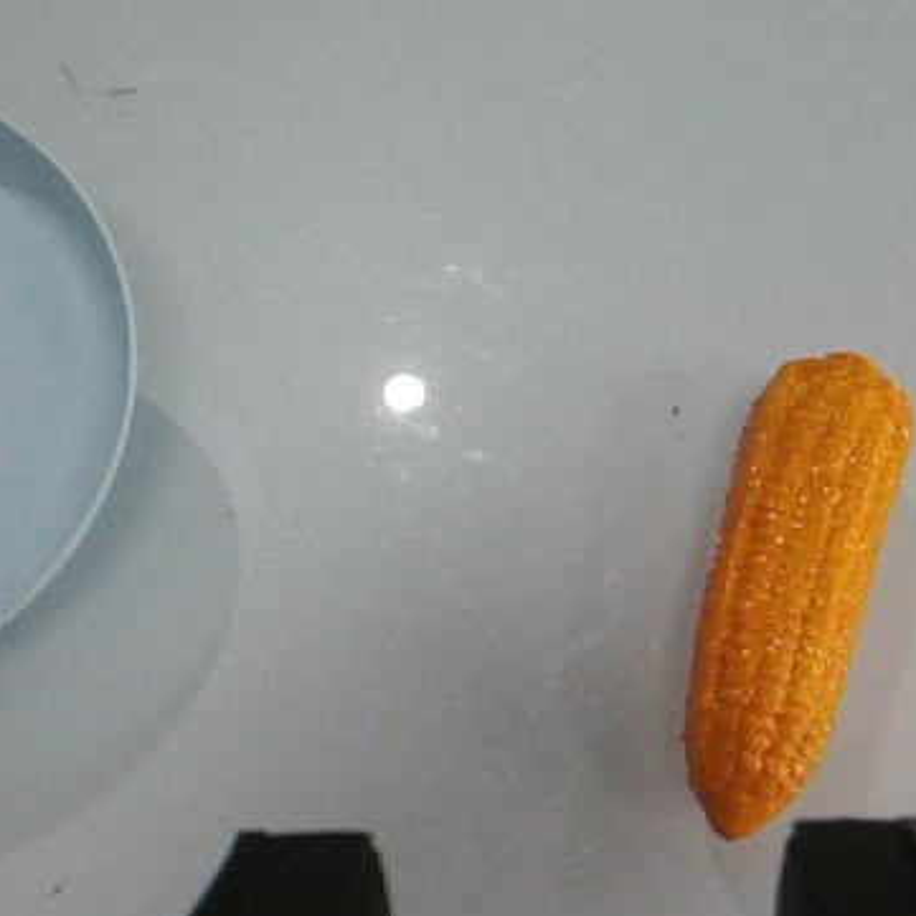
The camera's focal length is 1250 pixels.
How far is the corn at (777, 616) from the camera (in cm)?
34.0
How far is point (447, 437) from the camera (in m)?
0.388
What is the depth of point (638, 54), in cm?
44.1
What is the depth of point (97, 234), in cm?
40.6
